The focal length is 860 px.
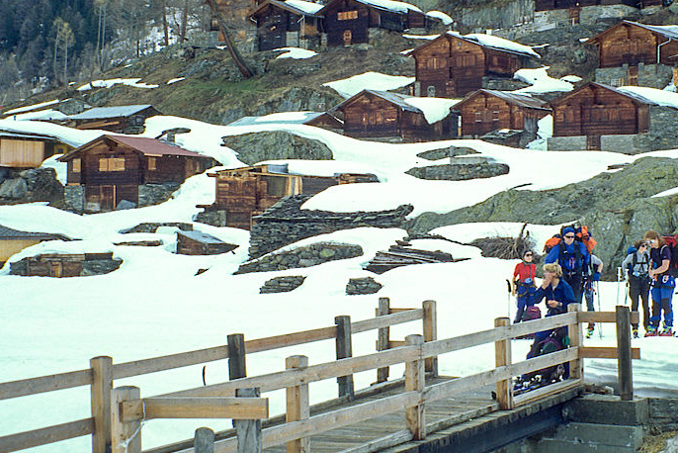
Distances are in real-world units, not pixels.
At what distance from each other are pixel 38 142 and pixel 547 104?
35033mm

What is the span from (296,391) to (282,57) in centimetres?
7288

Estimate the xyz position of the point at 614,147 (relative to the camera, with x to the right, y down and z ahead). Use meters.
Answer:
(16.00, -4.55, 48.47)

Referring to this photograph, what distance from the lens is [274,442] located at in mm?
7193

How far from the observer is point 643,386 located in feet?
40.1

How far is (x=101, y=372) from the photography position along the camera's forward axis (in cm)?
829

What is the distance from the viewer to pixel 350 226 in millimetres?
34654

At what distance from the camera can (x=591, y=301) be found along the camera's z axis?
1514cm

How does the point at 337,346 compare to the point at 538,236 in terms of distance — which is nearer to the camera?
the point at 337,346

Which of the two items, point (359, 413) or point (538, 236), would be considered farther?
point (538, 236)

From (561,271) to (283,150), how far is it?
42475mm

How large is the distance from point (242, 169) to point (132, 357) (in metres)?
27.0

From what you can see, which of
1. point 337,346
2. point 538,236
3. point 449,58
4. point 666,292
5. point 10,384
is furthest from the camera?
point 449,58

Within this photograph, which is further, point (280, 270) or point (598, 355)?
point (280, 270)

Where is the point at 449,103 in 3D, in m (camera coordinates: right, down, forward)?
(8.00, -8.94, 61.54)

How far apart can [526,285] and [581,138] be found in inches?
1536

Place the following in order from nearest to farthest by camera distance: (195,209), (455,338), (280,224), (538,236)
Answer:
(455,338) → (538,236) → (280,224) → (195,209)

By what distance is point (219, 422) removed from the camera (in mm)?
13433

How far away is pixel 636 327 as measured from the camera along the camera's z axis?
1389 cm

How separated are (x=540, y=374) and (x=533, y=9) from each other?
6842cm

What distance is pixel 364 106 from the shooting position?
58.8m

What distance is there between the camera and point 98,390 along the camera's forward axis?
8.45 metres

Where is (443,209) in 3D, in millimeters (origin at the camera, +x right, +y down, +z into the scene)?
(4165, -690, 34006)
